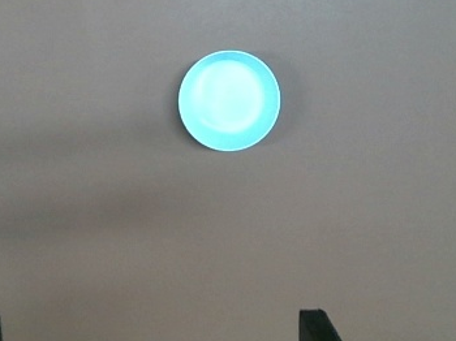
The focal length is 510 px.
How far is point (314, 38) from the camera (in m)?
0.619
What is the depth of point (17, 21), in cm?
62.5
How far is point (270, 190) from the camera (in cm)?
65.8
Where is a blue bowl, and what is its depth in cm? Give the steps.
Location: (228, 95)
Edges: (179, 100), (279, 100)
Span in pixels = 279 − 179 = 100 px
Physical span ≈ 12.1 cm
Distance = focal length × physical span / span in pixels = 510 × 12.1 / 100 = 61.7 cm
